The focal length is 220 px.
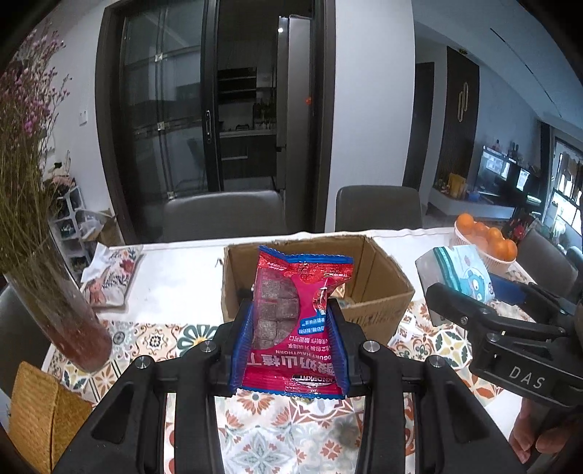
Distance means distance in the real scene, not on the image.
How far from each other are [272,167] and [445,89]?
2649mm

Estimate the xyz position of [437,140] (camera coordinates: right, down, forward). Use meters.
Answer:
(1.839, -1.329, 2.100)

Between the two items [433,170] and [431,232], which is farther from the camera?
[433,170]

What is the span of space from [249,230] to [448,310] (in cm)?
57.8

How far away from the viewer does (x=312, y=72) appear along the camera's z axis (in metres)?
1.148

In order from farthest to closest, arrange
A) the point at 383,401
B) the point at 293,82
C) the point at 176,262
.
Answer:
the point at 293,82, the point at 176,262, the point at 383,401

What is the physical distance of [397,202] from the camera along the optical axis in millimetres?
720

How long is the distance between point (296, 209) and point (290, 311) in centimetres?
169.4

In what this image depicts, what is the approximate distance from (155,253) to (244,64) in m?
3.207

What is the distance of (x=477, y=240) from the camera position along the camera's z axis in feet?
1.715

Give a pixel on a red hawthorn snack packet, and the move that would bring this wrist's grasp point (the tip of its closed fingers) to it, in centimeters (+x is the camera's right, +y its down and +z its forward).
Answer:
[297,324], offset (0.4, -0.1, -3.4)

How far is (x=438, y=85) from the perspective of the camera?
1.726 metres

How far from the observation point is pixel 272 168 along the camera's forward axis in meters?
3.114

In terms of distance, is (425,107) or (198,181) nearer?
(198,181)

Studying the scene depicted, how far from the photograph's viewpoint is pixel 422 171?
98.13 inches

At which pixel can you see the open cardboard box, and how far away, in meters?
(378, 314), 0.244 meters

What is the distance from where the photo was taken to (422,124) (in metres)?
2.276

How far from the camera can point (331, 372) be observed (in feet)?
0.296

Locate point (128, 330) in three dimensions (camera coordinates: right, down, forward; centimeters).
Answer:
(-31.9, 16.4, 34.0)
